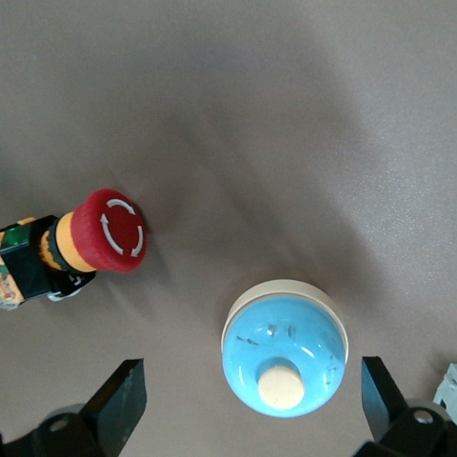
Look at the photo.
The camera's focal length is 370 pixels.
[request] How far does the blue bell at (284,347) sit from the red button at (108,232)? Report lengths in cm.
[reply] Somewhere around 8.9cm.
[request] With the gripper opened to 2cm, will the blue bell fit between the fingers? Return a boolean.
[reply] False
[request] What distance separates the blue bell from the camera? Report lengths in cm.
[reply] 15.7cm.
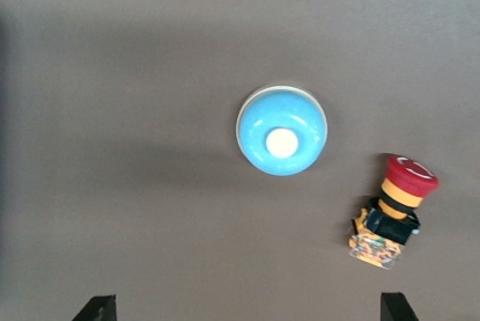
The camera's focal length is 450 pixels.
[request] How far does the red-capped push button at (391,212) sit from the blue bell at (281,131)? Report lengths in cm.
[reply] Somewhere around 10.2cm.
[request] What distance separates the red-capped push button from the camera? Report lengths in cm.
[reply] 31.7cm.
